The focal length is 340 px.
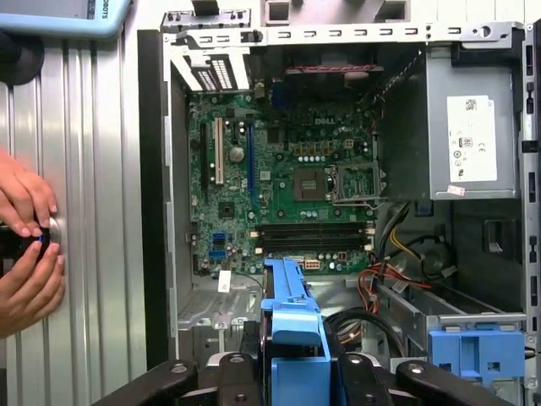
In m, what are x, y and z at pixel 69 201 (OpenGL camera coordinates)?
(-0.282, 0.008, -0.466)

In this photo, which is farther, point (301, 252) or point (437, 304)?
point (301, 252)

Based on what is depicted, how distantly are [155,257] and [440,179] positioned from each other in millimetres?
264

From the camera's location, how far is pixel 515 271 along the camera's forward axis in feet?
1.044

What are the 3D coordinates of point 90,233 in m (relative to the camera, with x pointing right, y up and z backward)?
(-0.254, -0.037, -0.466)

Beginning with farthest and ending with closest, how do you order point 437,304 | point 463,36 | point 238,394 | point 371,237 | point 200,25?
1. point 371,237
2. point 437,304
3. point 200,25
4. point 463,36
5. point 238,394

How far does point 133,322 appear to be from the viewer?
467mm

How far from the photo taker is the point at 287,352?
12.0cm

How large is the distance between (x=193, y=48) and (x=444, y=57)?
227 mm

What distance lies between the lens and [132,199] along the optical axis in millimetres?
465

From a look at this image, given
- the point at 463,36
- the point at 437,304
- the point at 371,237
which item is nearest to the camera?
the point at 463,36

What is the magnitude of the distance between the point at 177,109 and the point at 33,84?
0.242m

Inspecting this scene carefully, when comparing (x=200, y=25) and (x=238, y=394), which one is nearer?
(x=238, y=394)

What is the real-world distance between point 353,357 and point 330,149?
0.355 meters

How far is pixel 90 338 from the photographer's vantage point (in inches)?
18.38

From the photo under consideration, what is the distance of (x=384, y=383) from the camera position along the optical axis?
10.6cm

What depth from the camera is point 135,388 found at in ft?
0.305

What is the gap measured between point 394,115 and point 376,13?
6.67 inches

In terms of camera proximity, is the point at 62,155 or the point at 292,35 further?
the point at 62,155

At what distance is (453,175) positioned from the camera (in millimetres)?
301

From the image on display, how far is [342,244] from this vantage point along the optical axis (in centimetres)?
43.9

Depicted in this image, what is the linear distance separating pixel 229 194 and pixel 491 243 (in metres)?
0.298

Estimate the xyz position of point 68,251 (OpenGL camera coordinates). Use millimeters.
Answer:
(-284, -62, -467)
